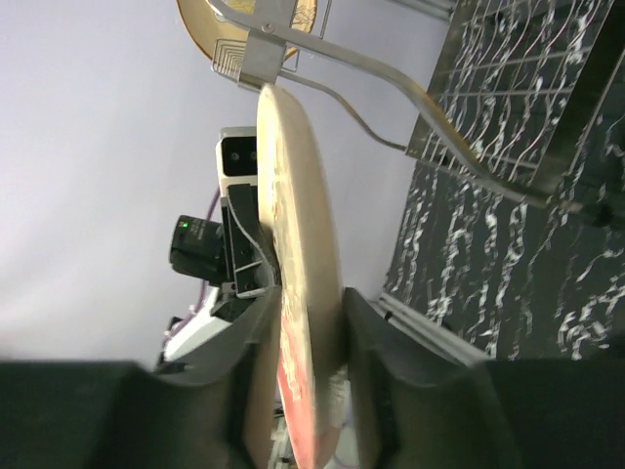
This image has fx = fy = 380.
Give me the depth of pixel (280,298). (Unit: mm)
131 mm

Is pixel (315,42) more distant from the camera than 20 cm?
yes

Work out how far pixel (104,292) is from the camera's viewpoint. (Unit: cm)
87.2 cm

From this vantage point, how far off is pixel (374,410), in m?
0.071 m

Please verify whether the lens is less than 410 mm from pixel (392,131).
no

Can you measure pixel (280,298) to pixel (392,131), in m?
0.869 m

